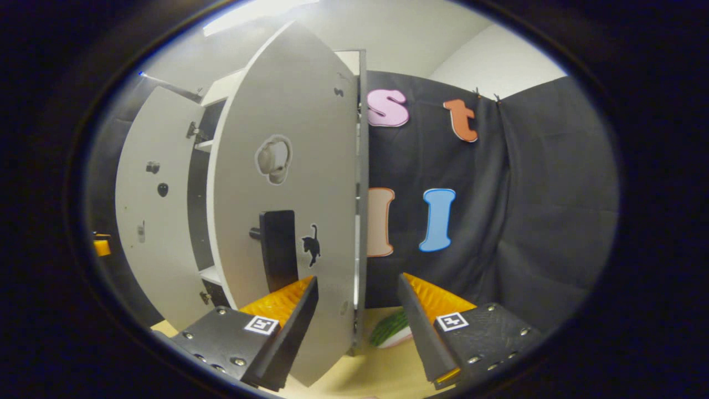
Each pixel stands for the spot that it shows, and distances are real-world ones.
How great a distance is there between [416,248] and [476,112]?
0.895 m

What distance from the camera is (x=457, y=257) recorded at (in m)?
0.742

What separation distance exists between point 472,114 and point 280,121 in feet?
3.271

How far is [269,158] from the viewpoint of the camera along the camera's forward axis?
13.6 cm

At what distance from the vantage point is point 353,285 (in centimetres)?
32.9

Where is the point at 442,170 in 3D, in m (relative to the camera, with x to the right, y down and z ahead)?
(0.386, -0.168, 0.710)

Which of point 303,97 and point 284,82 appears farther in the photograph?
point 303,97

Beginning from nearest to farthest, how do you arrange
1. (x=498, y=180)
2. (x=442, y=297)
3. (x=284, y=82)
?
(x=442, y=297)
(x=284, y=82)
(x=498, y=180)

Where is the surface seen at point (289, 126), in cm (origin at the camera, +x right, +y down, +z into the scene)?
(-6.6, -8.9, 15.5)

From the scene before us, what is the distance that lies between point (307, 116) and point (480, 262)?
1034 millimetres

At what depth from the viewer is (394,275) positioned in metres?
0.760

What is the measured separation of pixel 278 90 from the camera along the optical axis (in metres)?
0.125

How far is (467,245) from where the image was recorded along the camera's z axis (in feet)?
2.402

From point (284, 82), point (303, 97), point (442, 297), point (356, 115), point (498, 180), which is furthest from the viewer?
point (498, 180)

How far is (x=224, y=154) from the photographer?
9.1 centimetres

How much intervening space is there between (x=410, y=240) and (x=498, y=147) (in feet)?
2.409

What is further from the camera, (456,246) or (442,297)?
(456,246)

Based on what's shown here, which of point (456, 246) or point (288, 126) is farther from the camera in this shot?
point (456, 246)

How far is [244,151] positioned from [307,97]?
12.1 centimetres

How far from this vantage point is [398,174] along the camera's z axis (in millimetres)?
711

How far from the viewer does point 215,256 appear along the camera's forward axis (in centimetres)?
8.8

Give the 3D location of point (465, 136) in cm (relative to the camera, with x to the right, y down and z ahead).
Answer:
(54.0, -37.6, 69.2)

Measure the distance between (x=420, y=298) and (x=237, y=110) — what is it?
0.642 feet
